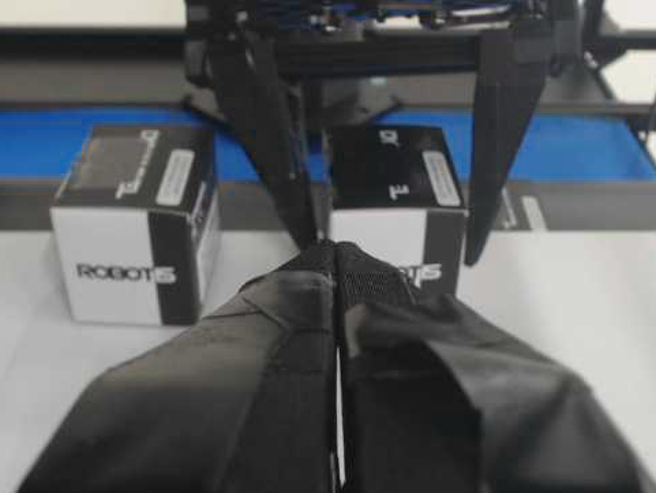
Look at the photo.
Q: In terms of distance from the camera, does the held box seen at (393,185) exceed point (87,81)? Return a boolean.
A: false
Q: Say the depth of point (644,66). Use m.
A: 1.765 metres
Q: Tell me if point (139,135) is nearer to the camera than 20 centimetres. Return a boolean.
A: false
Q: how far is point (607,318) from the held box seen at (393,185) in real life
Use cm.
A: 10.6 centimetres
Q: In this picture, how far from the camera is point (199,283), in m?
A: 0.327 metres
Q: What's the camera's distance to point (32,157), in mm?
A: 741 millimetres
